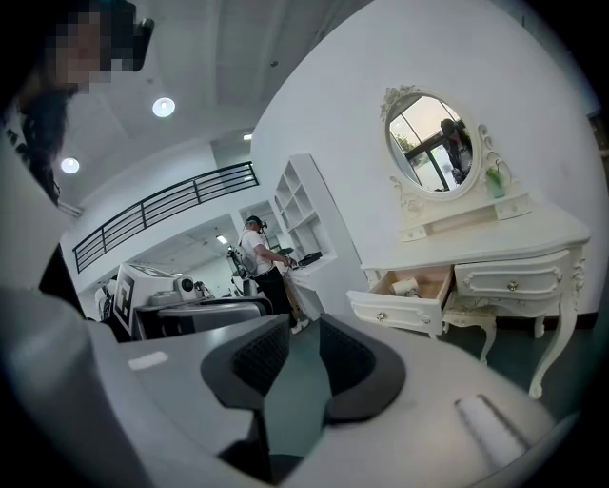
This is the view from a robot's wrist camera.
The camera sees the hair dryer at (405, 286) at a depth of 0.50m.
The camera sees the spot at (320, 166) at a depth of 1.38m.
The camera sees the spot at (210, 146) at a depth of 3.39m.
The camera sees the spot at (207, 178) at a depth of 3.20m.
The camera sees the spot at (325, 185) at a depth of 1.44m.
The camera sees the spot at (370, 315) at a depth of 0.50m.
Measured point to point, the hair dryer at (405, 286) and the spot at (320, 166) are 1.34m apart.
Seen from the camera, the spot at (421, 284) lies at a depth of 0.54m.
